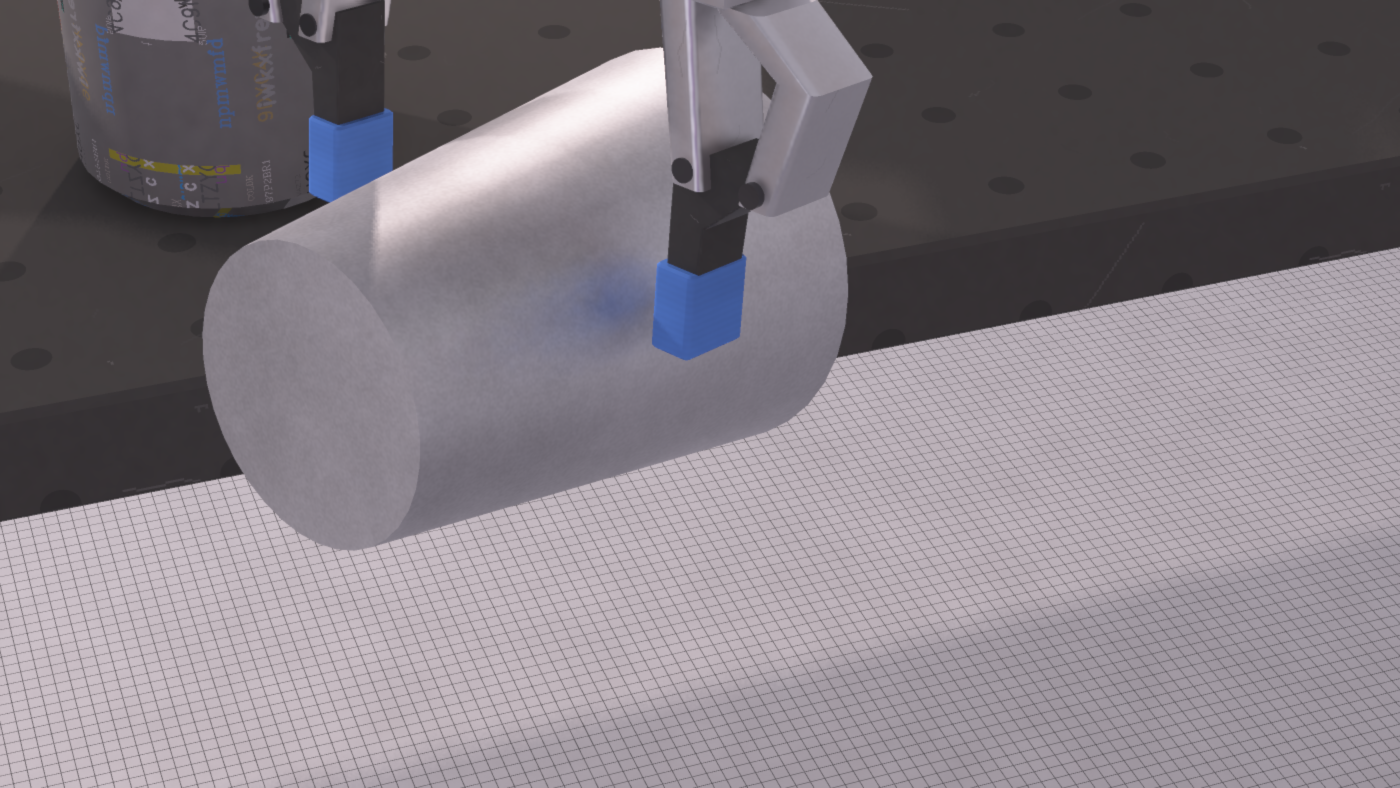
If you measured straight from the point at (593, 76) to the point at (835, 305) with a ruler, what would you get?
[A] 66mm [B] 117mm
=> A
Any idea how far the point at (211, 201) is from the cup at pixel (503, 324)?
[A] 477mm [B] 49mm [C] 105mm [D] 224mm
=> D
What's the straight distance from the point at (1240, 378) over to the point at (611, 539)?
[A] 598mm [B] 1227mm [C] 2517mm [D] 5166mm
=> A
Let me know the depth of the cup at pixel (503, 324).
[A] 286mm [B] 183mm [C] 447mm [D] 118mm
=> C
Nearer to camera: the point at (725, 446), or the point at (593, 76)?
[A] the point at (725, 446) [B] the point at (593, 76)
=> B
Depth of the point at (611, 539) from the viewer?
[A] 2037mm [B] 2931mm
=> A
